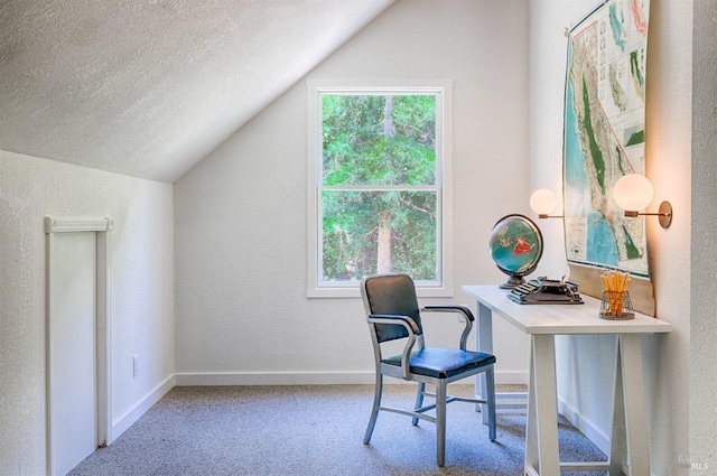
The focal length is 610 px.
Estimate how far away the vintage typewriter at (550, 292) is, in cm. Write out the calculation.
Endpoints: (507, 294), (580, 294)
Real span ≈ 36.1 cm
Apparent span = 580 - 507 = 73 px
Depth = focal length * real span / apparent span = 610 * 36.1 / 73 = 301.7 cm
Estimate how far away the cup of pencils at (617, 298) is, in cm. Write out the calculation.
Endpoints: (617, 270), (617, 319)
Real span ≈ 20.7 cm
Apparent span = 319 - 270 = 49 px
Depth = focal length * real span / apparent span = 610 * 20.7 / 49 = 257.7 cm
